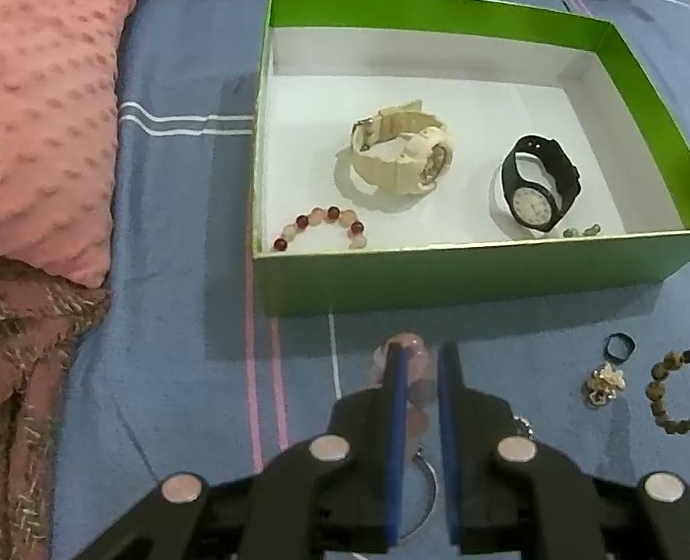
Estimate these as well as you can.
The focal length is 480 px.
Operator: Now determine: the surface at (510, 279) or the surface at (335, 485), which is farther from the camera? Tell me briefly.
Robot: The surface at (510, 279) is more distant.
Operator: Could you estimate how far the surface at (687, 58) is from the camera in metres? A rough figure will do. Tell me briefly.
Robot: The surface at (687, 58) sits about 0.42 metres away.
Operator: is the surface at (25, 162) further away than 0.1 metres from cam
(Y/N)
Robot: Y.
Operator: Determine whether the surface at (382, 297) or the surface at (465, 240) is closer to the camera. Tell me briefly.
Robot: The surface at (382, 297) is closer.
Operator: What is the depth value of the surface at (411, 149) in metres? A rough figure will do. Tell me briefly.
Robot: Its depth is about 0.27 metres.
